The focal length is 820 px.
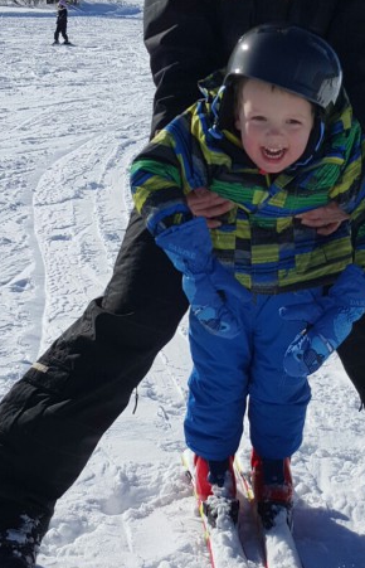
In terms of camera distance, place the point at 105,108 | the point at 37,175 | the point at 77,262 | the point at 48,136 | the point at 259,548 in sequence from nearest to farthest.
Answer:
the point at 259,548 → the point at 77,262 → the point at 37,175 → the point at 48,136 → the point at 105,108

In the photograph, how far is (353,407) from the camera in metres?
3.25

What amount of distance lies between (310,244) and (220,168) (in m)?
0.30

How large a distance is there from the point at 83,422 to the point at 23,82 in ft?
36.7

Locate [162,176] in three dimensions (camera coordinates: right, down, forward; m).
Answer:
(-0.05, -0.26, 2.05)

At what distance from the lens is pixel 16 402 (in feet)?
7.14

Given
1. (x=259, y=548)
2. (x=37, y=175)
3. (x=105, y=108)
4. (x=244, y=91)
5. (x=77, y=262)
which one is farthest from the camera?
(x=105, y=108)

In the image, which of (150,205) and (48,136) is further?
(48,136)

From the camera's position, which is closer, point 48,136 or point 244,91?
point 244,91

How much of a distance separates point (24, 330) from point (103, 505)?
151 centimetres

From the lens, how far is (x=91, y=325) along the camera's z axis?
2174 millimetres

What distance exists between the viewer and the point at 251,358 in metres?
2.34

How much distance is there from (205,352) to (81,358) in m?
0.37

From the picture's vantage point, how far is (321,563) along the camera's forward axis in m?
2.32

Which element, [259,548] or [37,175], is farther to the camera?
[37,175]

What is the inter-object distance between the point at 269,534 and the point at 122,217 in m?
3.85

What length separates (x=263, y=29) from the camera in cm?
197

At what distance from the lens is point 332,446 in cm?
294

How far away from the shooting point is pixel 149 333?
2152 mm

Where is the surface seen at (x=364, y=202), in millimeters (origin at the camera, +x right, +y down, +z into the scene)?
(454, -202, 2058)

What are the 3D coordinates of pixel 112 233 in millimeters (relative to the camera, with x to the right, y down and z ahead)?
(-460, -327, 5501)

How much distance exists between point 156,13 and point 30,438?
46.0 inches

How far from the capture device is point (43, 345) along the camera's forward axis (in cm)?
377
